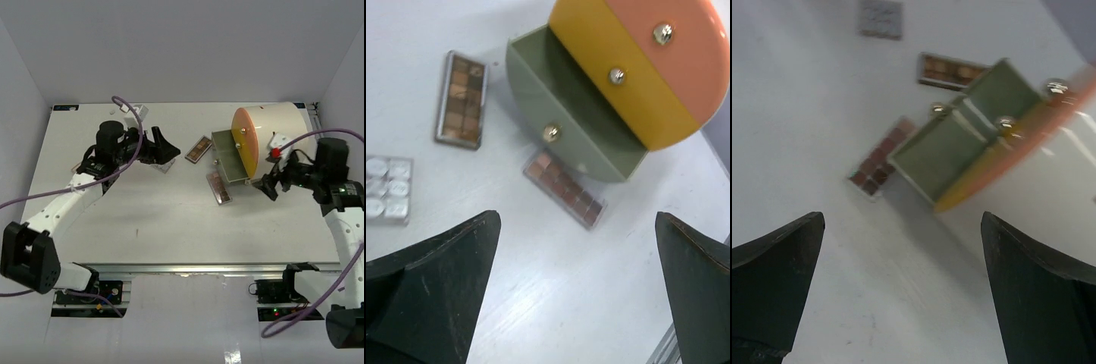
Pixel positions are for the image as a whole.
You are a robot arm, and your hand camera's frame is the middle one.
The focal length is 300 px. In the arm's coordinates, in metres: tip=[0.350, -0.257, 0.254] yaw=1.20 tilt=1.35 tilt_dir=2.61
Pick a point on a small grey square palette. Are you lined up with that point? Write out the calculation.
Small grey square palette: pixel (377, 188)
Spot straight below the gripper: (465, 270)
Error right in the image ≈ -0.100 m
Error up in the image ≈ 0.070 m
Image right, in the arm's axes = (cos(yaw), sin(yaw)) = (cos(1.20), sin(1.20)) = (0.362, 0.932)
Image up, in the arm's axes = (-sin(yaw), cos(yaw)) = (-0.932, 0.362)
Move = error right · image right + error up · image up = -0.100 · (0.362, 0.932) + 0.070 · (-0.932, 0.362) = (-0.101, -0.068) m
Goal = tip + move = (0.350, -0.257) + (-0.101, -0.068) = (0.249, -0.325) m
Length of the move = √((-0.101)² + (-0.068)²) = 0.122 m
Lined up (within 0.02 m)? 0.122 ≥ 0.02, so no
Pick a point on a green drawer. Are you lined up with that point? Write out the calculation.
Green drawer: pixel (577, 114)
Spot straight below the gripper: (465, 270)
Error right in the image ≈ 0.082 m
Error up in the image ≈ 0.182 m
Image right, in the arm's axes = (cos(yaw), sin(yaw)) = (cos(1.20), sin(1.20)) = (0.362, 0.932)
Image up, in the arm's axes = (-sin(yaw), cos(yaw)) = (-0.932, 0.362)
Move = error right · image right + error up · image up = 0.082 · (0.362, 0.932) + 0.182 · (-0.932, 0.362) = (-0.140, 0.142) m
Goal = tip + move = (0.350, -0.257) + (-0.140, 0.142) = (0.210, -0.115) m
Length of the move = √((-0.140)² + 0.142²) = 0.199 m
Lined up (within 0.02 m)? 0.199 ≥ 0.02, so no
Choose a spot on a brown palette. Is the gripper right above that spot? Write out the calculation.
Brown palette: pixel (462, 99)
Spot straight below the gripper: (465, 270)
Error right in the image ≈ -0.042 m
Error up in the image ≈ 0.207 m
Image right, in the arm's axes = (cos(yaw), sin(yaw)) = (cos(1.20), sin(1.20)) = (0.362, 0.932)
Image up, in the arm's axes = (-sin(yaw), cos(yaw)) = (-0.932, 0.362)
Move = error right · image right + error up · image up = -0.042 · (0.362, 0.932) + 0.207 · (-0.932, 0.362) = (-0.208, 0.036) m
Goal = tip + move = (0.350, -0.257) + (-0.208, 0.036) = (0.142, -0.221) m
Length of the move = √((-0.208)² + 0.036²) = 0.211 m
Lined up (within 0.02 m)? 0.211 ≥ 0.02, so no
